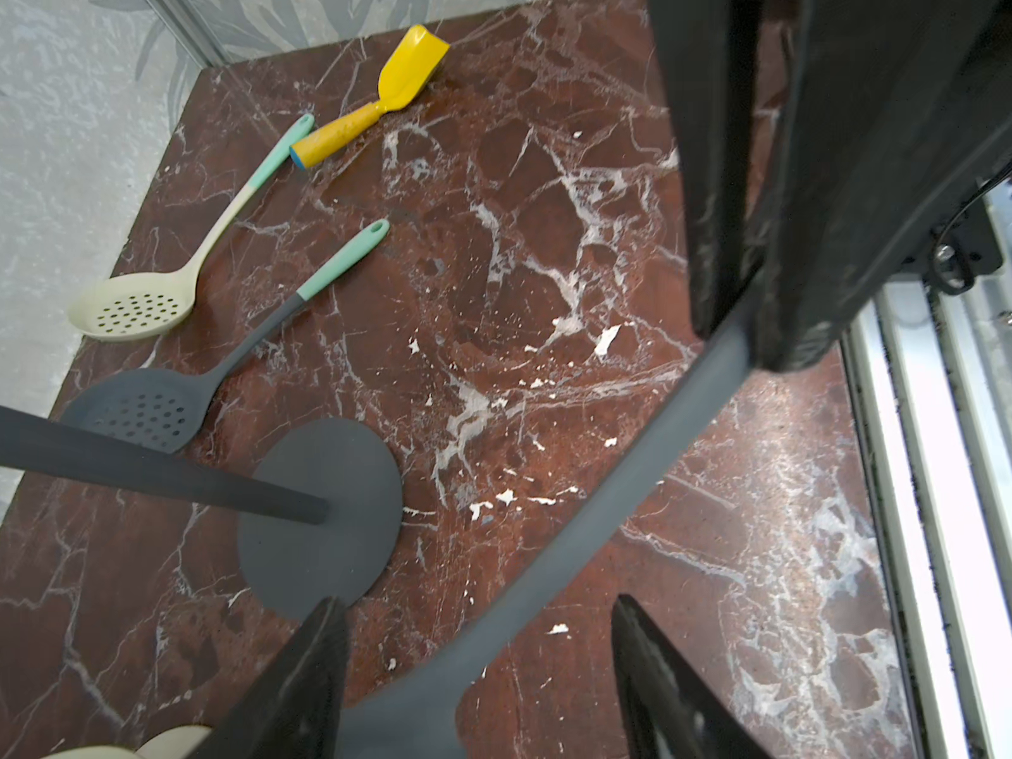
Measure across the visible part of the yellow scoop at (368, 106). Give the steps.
Actual size ~ 19.7 cm
Opposite edges: (305, 169), (437, 38)
Size in pixels = sqrt((437 - 305)**2 + (169 - 38)**2) = 186 px
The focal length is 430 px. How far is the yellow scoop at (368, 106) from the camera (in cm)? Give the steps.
Depth = focal length * actual size / size in pixels = 430 * 19.7 / 186 = 45.5 cm
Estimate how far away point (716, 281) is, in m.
0.086
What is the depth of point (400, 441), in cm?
33.8
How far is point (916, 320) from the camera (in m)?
0.281
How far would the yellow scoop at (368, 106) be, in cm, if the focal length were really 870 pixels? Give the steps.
Depth = focal length * actual size / size in pixels = 870 * 19.7 / 186 = 92.1 cm
